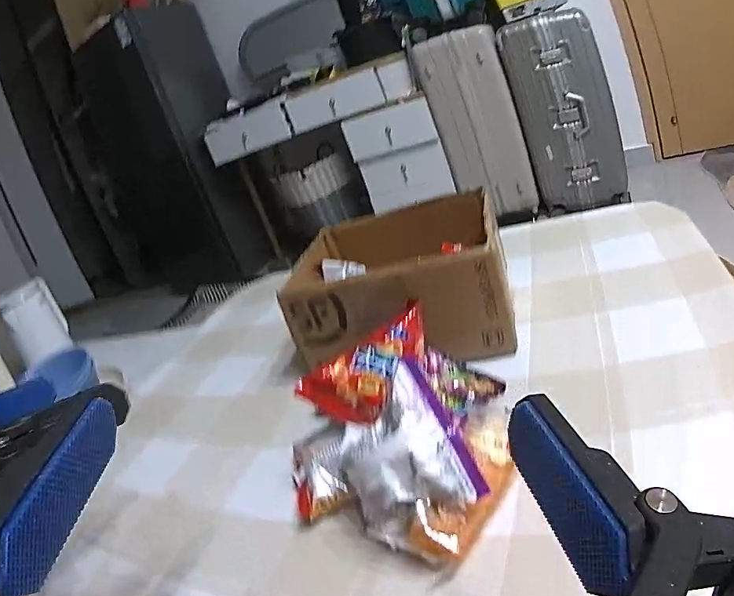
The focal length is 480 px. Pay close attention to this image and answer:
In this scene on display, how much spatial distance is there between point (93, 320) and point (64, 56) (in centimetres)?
168.2

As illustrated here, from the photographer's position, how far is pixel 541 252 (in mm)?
572

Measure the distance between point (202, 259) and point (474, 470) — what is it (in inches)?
94.94

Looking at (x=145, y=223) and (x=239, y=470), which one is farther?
(x=145, y=223)

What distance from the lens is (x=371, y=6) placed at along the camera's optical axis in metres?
1.637

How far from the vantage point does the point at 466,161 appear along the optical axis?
1.787 meters

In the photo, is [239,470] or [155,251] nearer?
[239,470]

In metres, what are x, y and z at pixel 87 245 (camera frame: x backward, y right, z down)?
(-2.804, -1.849, -0.333)

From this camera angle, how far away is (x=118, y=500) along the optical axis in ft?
1.291

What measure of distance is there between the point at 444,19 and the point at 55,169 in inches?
98.87

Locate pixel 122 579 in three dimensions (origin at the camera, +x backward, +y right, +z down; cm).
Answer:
(-29.8, -18.4, 23.0)

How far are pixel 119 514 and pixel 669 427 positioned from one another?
1.506 ft

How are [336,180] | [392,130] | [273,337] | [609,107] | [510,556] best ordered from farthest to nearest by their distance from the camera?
[336,180] → [392,130] → [609,107] → [273,337] → [510,556]

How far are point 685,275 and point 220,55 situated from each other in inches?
102.23

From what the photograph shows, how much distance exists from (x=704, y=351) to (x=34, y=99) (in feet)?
10.908

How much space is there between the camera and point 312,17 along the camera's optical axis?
2055mm

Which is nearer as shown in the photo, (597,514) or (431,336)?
(597,514)

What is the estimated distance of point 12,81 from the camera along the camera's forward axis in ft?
7.424

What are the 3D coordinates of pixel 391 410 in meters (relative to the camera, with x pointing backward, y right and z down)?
(-0.266, 0.014, 0.063)

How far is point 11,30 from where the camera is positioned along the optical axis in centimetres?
206.6

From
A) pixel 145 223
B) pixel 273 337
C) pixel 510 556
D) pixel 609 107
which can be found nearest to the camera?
pixel 510 556

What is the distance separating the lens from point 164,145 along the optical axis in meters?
2.134

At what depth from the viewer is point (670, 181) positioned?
1.745m
